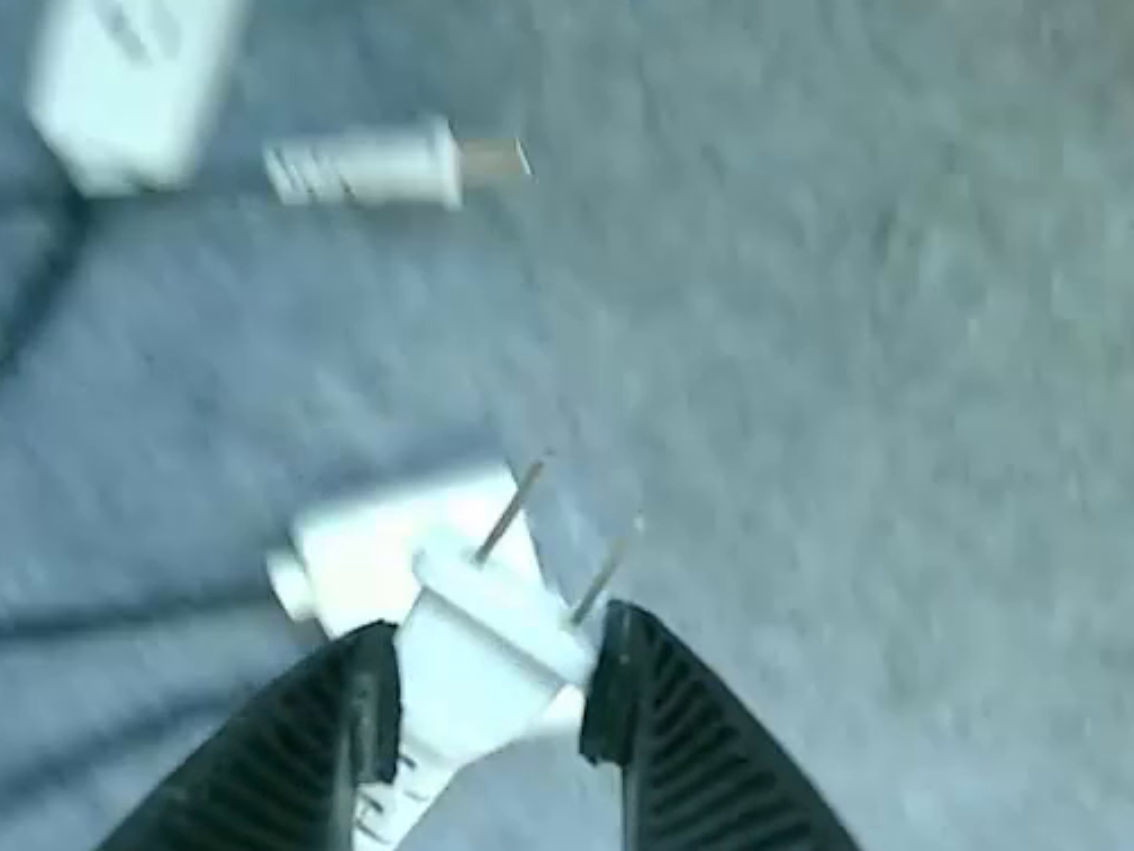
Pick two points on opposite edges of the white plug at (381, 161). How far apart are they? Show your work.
Actual size ≈ 5.6 cm
Edge pixels: (265, 160), (528, 164)
Apparent size = √((528 − 265)² + (164 − 160)²) = 263 px
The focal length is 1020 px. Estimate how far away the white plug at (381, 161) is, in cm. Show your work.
Depth = focal length × actual size ÷ apparent size = 1020 × 5.6 ÷ 263 = 21.7 cm
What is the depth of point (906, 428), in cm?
24.9
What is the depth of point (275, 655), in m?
0.24
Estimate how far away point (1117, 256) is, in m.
0.25
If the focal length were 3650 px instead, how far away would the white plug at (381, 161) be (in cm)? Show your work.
Depth = focal length × actual size ÷ apparent size = 3650 × 5.6 ÷ 263 = 77.7 cm
